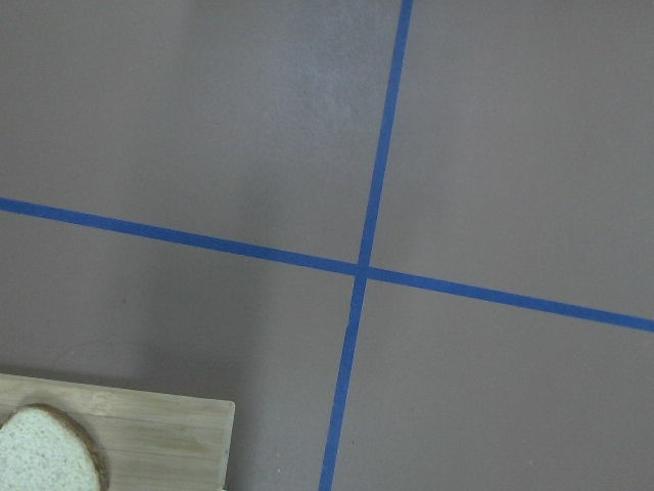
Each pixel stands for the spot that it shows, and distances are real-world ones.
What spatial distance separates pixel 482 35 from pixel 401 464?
384mm

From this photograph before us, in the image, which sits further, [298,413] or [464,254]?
[464,254]

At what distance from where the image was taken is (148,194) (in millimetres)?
395

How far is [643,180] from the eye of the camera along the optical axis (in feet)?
1.403

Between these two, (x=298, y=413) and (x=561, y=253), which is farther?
(x=561, y=253)

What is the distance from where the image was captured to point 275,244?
1.304 ft

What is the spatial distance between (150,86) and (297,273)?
0.205 m

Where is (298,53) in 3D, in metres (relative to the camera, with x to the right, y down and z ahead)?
(-0.025, -0.169, 0.418)

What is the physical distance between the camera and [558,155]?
42.4cm

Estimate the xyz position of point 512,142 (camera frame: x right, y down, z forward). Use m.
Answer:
(0.166, -0.091, 0.423)

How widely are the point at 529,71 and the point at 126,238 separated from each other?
386 mm

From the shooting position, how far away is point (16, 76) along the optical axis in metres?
0.398

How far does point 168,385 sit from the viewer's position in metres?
0.378

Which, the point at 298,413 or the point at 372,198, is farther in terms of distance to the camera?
the point at 372,198

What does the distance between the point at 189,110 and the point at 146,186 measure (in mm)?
75

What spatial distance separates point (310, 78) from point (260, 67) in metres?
0.045

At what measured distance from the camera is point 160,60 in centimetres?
40.9

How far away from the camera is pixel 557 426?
0.396m

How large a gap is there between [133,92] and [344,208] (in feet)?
0.678

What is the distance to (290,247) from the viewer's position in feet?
1.306

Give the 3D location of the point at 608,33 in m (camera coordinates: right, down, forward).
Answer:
(0.265, -0.198, 0.442)
